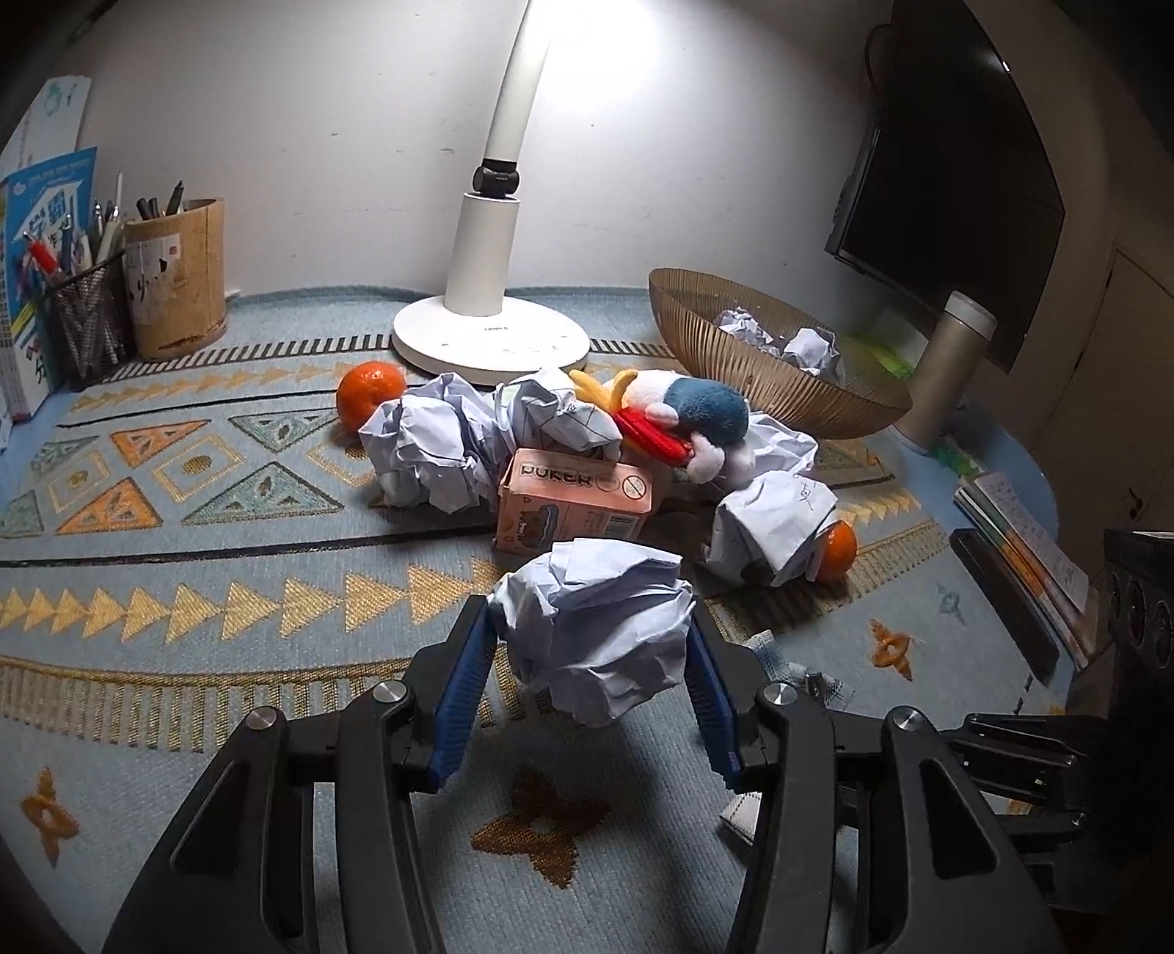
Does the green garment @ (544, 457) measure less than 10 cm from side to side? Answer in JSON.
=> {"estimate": null}
